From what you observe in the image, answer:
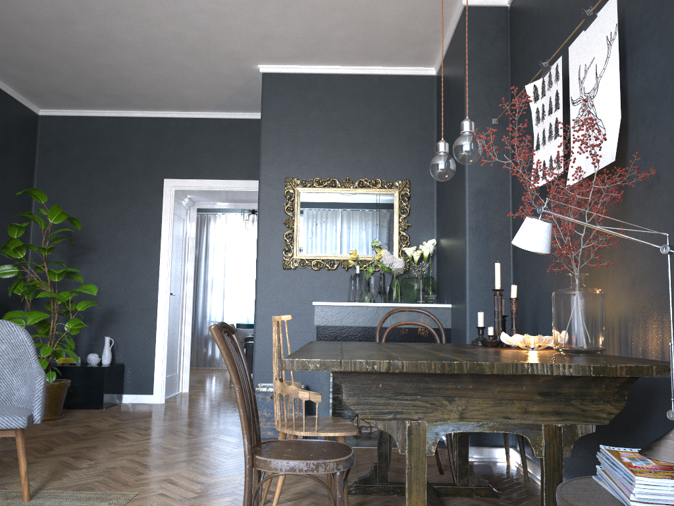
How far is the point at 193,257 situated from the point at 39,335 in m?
2.46

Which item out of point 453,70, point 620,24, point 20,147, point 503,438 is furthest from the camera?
point 20,147

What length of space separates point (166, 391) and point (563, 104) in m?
4.87

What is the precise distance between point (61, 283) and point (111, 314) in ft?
2.01

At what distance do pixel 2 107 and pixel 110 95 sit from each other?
0.97 metres

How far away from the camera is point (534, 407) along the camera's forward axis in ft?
5.48

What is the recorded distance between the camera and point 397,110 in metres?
4.97

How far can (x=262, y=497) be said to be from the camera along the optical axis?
2.62 m

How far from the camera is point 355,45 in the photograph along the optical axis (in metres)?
4.59

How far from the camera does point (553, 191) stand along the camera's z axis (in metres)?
2.10

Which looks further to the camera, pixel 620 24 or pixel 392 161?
pixel 392 161

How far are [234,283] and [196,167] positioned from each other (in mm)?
4664

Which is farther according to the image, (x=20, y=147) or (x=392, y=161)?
(x=20, y=147)

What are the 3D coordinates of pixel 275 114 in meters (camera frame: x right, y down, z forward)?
(-0.52, -1.26, 4.97)

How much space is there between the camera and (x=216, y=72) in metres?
5.15

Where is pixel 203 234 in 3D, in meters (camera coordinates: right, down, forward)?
(-2.43, -0.50, 10.66)

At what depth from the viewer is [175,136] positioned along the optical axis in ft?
20.1

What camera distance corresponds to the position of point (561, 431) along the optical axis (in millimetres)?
1668

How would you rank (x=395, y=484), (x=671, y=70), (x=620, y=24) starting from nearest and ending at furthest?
(x=671, y=70) → (x=620, y=24) → (x=395, y=484)

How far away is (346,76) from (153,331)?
314 centimetres

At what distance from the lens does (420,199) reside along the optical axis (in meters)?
4.89

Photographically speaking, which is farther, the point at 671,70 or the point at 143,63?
the point at 143,63

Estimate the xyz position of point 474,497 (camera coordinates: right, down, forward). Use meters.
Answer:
(0.66, 1.13, 2.80)
